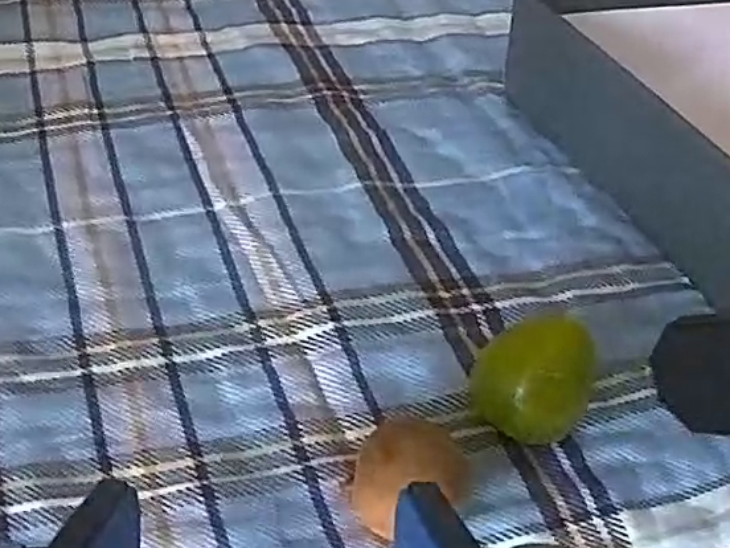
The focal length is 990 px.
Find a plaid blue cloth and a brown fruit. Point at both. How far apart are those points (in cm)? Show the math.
Plaid blue cloth: at (17, 193), depth ≈ 27.3 cm
Brown fruit: at (406, 450), depth ≈ 18.9 cm
Difference across the image ≈ 11.3 cm
Depth difference = 27.3 - 18.9 = 8.4 cm
Distance = √(difference across the image² + depth difference²) = √(11.3² + 8.4²) = 14.1 cm
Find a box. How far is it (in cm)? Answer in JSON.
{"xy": [708, 62], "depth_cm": 33.3}
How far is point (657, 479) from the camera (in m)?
0.206
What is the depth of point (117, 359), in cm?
22.9
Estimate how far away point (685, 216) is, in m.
0.247
